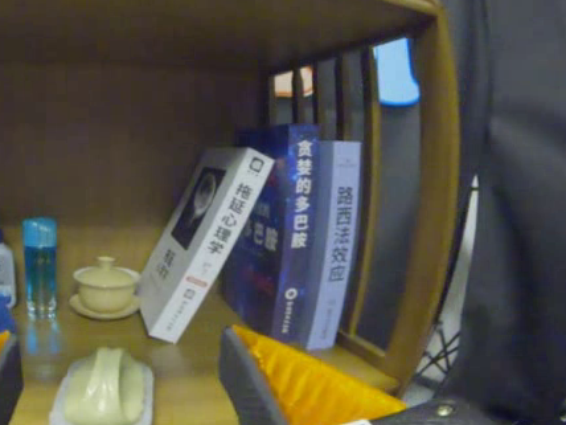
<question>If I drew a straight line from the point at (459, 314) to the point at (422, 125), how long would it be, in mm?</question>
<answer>1029</answer>
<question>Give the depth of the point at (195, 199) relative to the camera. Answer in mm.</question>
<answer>532</answer>
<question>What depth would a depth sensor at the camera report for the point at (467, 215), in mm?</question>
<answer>1125</answer>
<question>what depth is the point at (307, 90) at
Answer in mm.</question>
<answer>554</answer>
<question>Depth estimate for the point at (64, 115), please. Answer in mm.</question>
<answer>499</answer>
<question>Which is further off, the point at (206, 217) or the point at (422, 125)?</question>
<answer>point at (206, 217)</answer>
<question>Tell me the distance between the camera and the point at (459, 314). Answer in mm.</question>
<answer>1203</answer>
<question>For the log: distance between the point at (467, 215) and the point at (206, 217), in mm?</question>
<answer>897</answer>
